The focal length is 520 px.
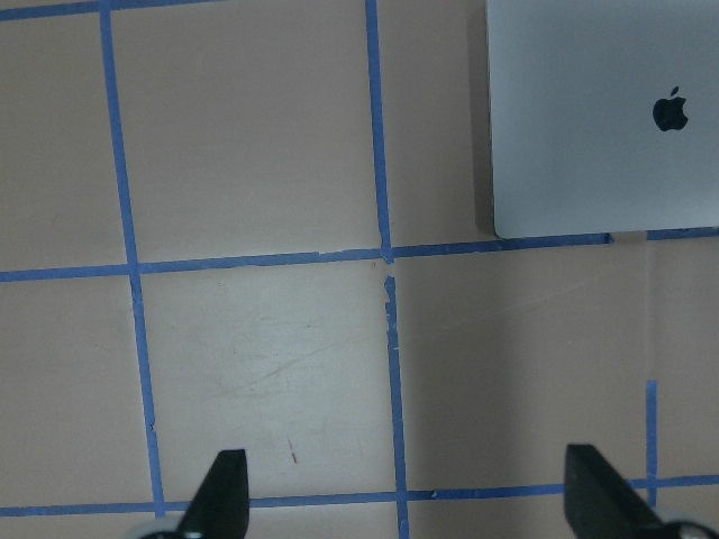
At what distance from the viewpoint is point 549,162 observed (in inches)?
18.32

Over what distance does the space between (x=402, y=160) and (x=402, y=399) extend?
226 millimetres

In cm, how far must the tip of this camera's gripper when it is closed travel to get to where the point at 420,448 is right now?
36.7

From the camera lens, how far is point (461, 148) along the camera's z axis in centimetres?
47.4

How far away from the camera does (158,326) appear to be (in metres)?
0.500

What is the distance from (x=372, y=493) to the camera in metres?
0.512

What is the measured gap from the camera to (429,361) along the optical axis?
0.496 metres

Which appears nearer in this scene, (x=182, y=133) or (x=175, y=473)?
(x=182, y=133)

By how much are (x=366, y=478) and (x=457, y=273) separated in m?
0.220

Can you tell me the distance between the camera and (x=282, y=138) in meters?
0.477

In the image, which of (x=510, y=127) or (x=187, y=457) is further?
(x=187, y=457)

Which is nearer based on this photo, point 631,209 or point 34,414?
point 631,209

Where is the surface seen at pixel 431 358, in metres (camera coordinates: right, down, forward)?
(0.066, 0.083, 0.496)

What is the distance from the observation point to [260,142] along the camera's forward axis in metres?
0.478

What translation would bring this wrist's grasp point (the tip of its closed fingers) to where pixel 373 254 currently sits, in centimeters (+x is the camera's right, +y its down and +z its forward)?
(-0.2, -7.4, 32.6)

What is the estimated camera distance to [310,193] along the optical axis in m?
0.482

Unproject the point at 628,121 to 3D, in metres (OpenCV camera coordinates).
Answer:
(0.235, -0.132, 0.459)

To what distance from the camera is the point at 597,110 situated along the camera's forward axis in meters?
0.459

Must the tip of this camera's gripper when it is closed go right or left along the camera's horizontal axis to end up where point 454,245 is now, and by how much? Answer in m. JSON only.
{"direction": "right", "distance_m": 0.073}

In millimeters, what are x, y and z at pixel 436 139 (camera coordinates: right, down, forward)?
(67, -120, 474)

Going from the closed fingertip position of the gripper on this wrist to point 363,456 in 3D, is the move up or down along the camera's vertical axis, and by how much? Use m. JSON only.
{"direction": "down", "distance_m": 0.123}

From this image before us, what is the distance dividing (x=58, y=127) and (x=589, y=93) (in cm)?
48.2

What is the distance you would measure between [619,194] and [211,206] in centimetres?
37.1

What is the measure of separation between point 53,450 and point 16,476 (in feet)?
0.162

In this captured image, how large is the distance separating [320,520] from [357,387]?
141mm
